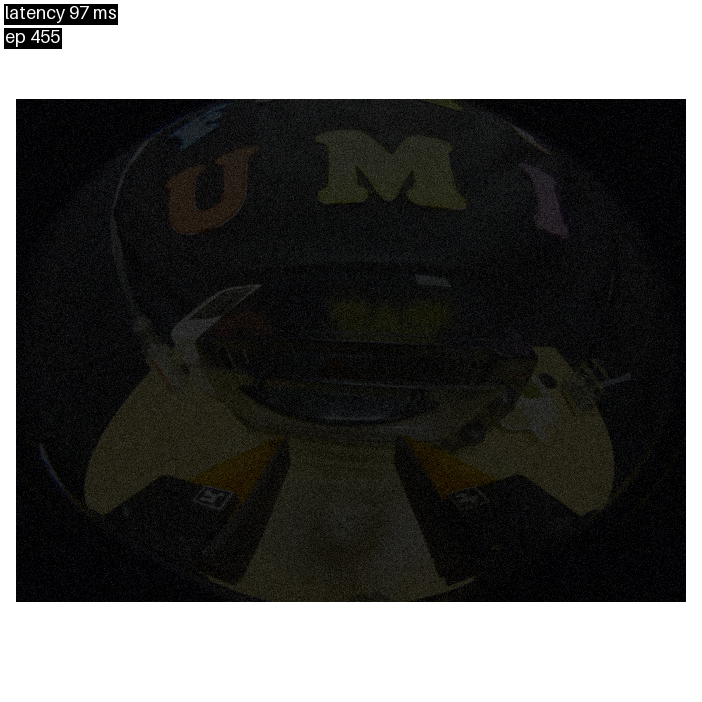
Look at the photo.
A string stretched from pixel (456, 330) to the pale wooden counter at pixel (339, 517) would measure 0.271 m.
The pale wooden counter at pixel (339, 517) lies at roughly 0.194 m from the camera.
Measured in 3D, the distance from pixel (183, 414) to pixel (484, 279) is 0.776 m.
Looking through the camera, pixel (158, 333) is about 0.555 m away.
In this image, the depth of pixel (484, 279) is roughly 0.481 m.
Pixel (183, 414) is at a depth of 0.327 m.
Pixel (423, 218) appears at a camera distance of 0.419 m.
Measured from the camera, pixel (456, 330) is 0.185 m away.
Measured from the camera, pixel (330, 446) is 0.296 m away.
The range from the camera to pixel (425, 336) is 0.178 m.
